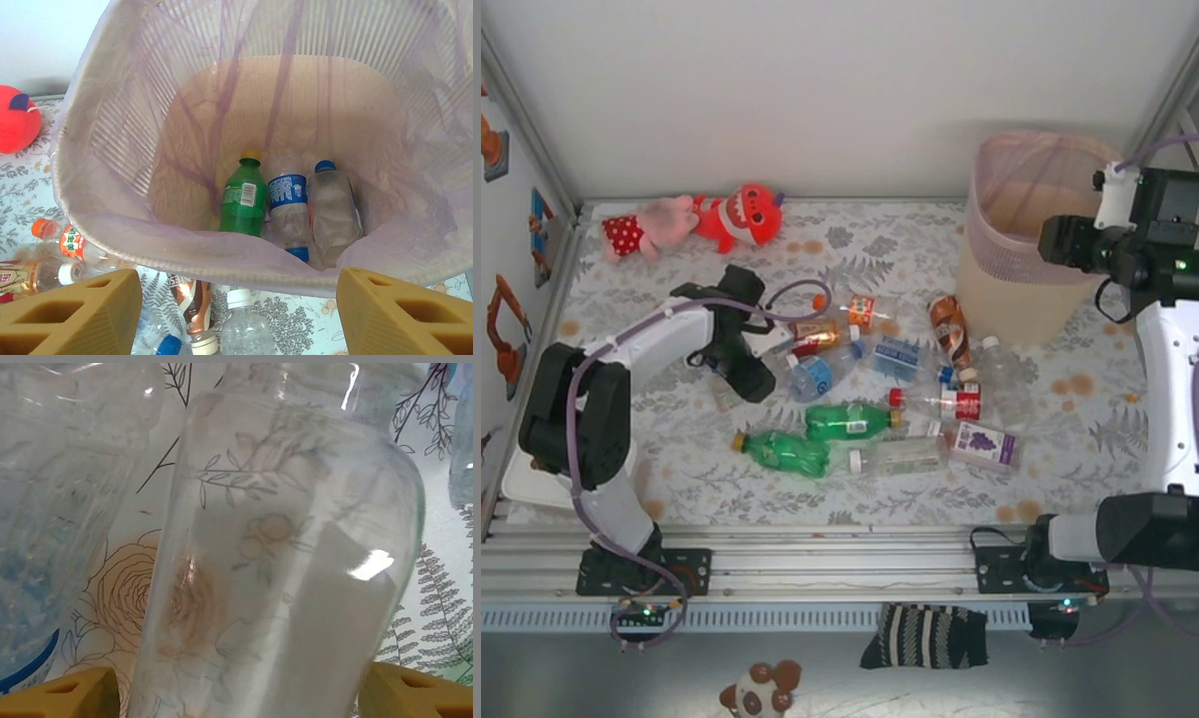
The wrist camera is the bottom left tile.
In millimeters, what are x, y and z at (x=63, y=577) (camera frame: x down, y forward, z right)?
(12, 130, -55)

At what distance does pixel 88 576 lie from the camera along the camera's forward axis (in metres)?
0.13

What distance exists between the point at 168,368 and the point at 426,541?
9.4 cm

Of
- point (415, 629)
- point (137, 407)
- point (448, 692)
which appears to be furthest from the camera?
point (415, 629)

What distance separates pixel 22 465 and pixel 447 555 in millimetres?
134

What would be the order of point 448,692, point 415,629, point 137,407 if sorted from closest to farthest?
point 448,692
point 137,407
point 415,629

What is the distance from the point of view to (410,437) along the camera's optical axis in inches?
4.66

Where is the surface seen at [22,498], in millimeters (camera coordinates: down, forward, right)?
(-13, 121, -65)

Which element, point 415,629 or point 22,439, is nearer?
point 22,439

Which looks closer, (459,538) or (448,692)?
(448,692)

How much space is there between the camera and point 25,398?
0.370 feet

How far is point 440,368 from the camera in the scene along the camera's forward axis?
0.11m

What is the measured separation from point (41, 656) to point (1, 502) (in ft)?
0.17

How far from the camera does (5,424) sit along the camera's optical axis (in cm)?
11.5

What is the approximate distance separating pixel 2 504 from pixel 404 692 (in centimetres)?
11.8

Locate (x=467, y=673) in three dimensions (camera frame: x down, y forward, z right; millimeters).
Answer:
(47, 144, 81)

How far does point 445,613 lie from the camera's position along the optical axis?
0.14m

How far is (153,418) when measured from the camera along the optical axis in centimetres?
11.5

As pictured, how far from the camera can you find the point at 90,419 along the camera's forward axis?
115mm

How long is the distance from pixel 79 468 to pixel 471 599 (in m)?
0.13

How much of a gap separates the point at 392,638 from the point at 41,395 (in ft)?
0.44

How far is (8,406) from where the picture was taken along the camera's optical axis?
11.3 centimetres
